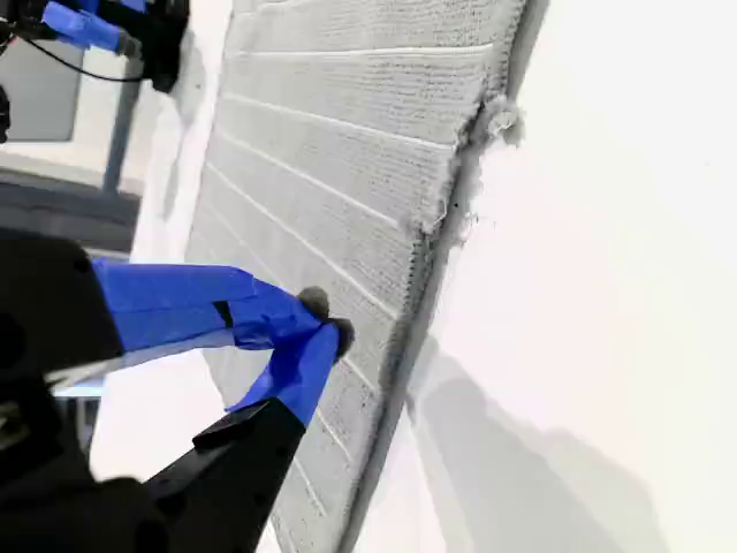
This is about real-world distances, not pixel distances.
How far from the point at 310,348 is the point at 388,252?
0.156 ft

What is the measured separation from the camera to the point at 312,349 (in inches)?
4.71

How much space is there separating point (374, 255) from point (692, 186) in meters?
0.092

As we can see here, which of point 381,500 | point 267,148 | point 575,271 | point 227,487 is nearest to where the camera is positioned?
point 227,487

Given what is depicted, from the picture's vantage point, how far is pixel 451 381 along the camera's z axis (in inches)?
5.19

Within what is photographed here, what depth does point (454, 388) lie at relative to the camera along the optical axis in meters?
0.131

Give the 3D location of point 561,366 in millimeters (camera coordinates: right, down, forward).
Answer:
(38, 19, 106)

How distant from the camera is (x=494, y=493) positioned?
4.60 inches

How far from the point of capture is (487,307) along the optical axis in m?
0.125

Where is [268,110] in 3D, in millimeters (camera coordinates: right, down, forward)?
(-55, -88, 277)

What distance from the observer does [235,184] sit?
0.310m

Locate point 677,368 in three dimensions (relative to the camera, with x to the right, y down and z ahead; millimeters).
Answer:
(51, 15, 88)

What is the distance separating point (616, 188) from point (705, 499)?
0.182 feet

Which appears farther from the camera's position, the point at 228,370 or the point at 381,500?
the point at 228,370

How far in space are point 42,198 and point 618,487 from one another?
1.750 m

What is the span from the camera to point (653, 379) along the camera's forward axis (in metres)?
0.091

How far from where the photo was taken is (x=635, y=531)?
9.0cm

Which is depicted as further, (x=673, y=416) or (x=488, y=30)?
(x=488, y=30)

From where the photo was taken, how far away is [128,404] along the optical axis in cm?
51.4

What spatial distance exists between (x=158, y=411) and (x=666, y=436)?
1.252 feet

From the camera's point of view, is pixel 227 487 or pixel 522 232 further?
pixel 522 232

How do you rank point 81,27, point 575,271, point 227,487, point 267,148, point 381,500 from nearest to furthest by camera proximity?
point 227,487 < point 575,271 < point 381,500 < point 267,148 < point 81,27

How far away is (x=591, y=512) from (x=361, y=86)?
15.0 centimetres
